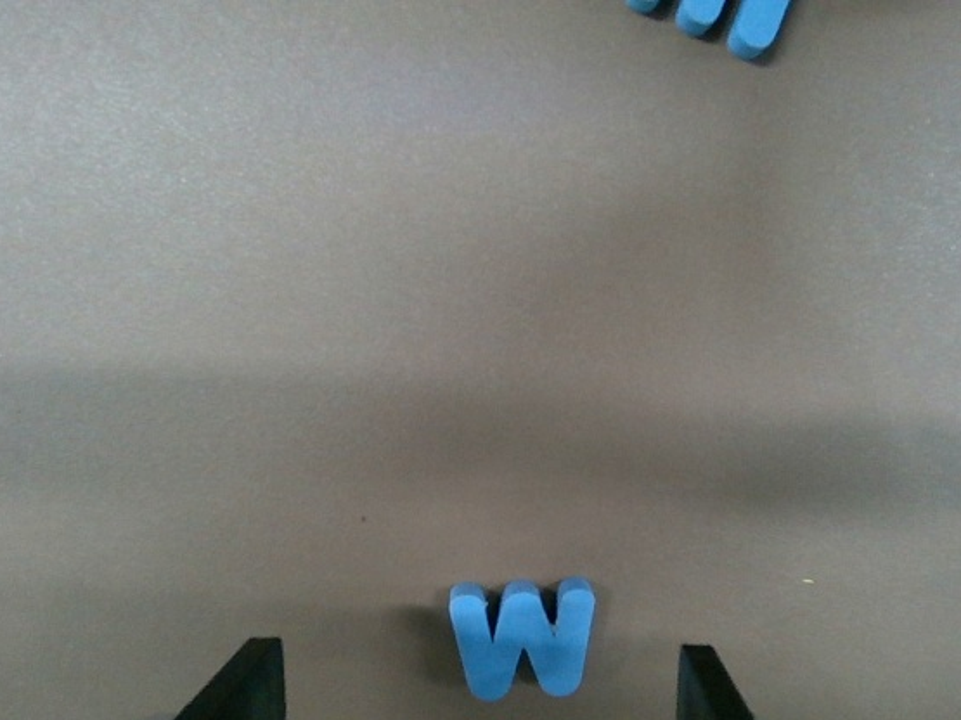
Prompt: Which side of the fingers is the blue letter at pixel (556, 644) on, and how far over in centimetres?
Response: right 1.9 centimeters

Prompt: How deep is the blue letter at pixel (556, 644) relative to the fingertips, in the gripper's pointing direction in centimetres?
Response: 1.5 centimeters

